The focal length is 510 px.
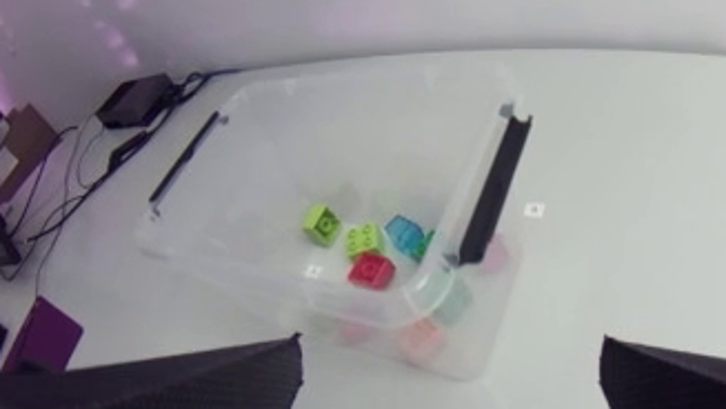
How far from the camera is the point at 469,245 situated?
25.4cm

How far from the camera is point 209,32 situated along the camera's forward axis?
93.7 centimetres

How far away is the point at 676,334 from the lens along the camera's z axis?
1.037 feet

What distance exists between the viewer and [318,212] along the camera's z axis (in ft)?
1.737

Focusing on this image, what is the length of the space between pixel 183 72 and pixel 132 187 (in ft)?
1.158

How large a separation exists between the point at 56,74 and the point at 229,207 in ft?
4.834

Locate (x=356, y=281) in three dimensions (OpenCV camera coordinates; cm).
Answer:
(-0.7, 7.0, 46.4)

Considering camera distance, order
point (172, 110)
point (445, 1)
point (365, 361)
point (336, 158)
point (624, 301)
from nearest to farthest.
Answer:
1. point (624, 301)
2. point (365, 361)
3. point (336, 158)
4. point (445, 1)
5. point (172, 110)

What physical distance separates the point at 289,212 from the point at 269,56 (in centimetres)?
49.2

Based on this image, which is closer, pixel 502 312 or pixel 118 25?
pixel 502 312

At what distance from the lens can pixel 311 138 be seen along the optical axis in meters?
0.468

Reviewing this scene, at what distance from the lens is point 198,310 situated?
57.3 centimetres

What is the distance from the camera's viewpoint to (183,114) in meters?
0.979

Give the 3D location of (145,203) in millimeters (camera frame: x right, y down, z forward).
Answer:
(-376, -4, 812)

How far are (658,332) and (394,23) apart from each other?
0.567 meters

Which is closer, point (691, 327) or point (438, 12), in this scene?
point (691, 327)

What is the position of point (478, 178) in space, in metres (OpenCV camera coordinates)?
(0.063, -0.014, 0.273)

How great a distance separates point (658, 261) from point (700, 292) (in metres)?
0.047

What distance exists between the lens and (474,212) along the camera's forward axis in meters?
0.267

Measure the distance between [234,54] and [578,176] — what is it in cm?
74.1

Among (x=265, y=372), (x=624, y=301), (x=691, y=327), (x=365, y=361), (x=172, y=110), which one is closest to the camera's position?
(x=265, y=372)

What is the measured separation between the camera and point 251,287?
304 millimetres

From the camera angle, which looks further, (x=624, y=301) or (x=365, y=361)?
(x=365, y=361)
